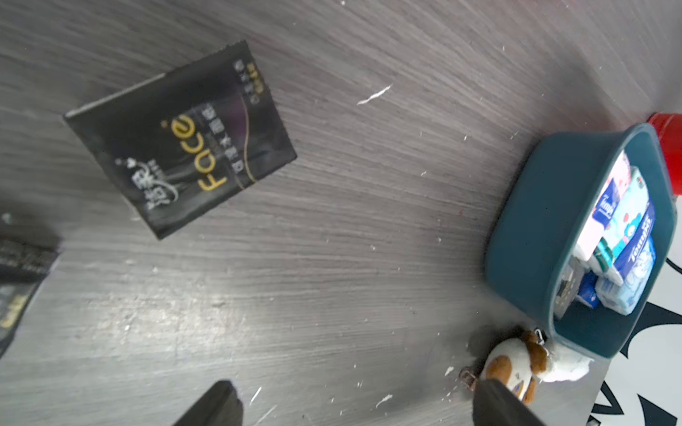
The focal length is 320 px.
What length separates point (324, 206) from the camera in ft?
0.581

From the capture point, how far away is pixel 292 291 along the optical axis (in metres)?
0.180

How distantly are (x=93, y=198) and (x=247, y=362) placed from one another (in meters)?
0.106

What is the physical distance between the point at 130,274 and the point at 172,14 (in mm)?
98

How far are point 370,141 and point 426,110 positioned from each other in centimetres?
4.5

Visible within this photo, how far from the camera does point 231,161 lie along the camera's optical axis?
0.409ft

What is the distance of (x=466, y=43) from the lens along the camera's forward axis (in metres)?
0.201

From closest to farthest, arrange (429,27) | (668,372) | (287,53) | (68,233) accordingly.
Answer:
(68,233) → (287,53) → (429,27) → (668,372)

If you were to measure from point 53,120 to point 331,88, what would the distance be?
109 millimetres

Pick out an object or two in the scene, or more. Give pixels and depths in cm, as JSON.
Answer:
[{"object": "black Face pack", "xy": [181, 139], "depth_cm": 11.4}]

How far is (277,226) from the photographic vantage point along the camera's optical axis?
6.52 inches

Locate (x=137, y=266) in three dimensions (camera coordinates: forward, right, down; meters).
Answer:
(0.137, -0.085, 0.021)

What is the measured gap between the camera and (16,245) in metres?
0.108

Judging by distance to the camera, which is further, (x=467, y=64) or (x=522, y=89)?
(x=522, y=89)

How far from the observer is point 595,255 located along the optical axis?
255 millimetres

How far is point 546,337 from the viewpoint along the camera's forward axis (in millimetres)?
360

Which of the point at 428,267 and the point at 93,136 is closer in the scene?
the point at 93,136

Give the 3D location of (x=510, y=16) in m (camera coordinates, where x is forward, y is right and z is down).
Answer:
(0.215, 0.114, -0.123)
